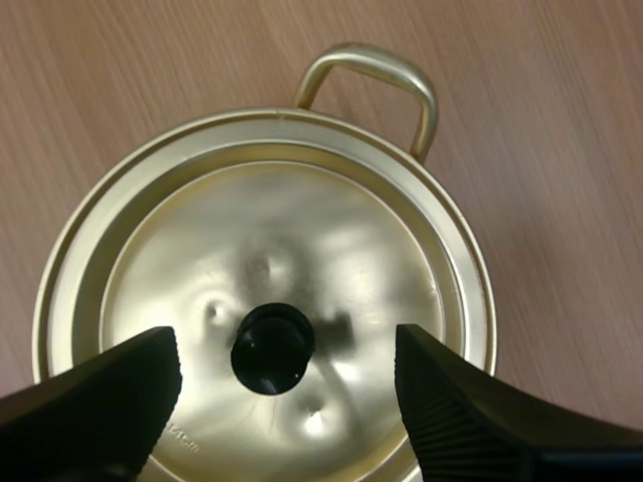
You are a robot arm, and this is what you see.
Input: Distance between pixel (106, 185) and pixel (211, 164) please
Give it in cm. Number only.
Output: 3.9
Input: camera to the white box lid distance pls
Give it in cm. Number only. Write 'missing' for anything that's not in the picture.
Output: missing
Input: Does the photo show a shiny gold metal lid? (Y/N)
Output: Y
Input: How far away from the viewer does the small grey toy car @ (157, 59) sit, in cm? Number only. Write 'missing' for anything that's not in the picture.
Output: missing
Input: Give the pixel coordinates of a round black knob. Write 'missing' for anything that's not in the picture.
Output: (272, 348)
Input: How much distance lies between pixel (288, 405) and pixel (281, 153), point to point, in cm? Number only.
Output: 9.7
